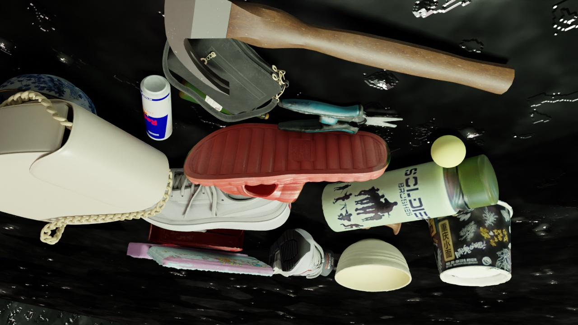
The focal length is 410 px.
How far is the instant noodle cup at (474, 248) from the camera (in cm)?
67.5
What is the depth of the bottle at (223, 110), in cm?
47.8
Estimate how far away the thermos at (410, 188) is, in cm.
58.2
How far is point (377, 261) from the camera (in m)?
0.81
